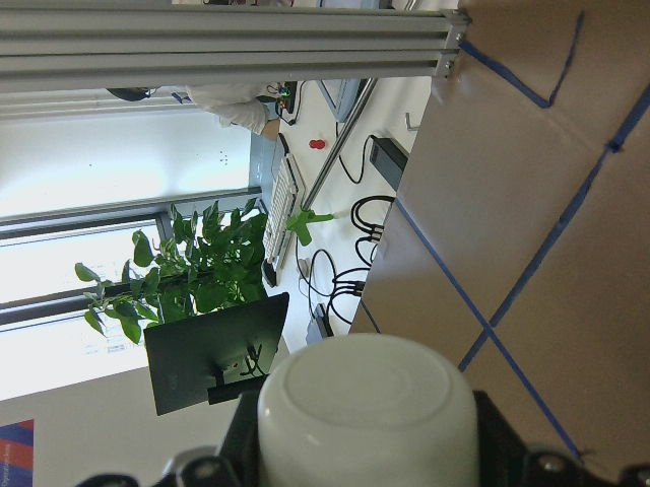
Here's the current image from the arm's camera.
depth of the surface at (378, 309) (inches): 32.0
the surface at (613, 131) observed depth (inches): 15.0
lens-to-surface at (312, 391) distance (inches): 4.8
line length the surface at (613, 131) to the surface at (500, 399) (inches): 13.0
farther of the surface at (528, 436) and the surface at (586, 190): surface at (528, 436)
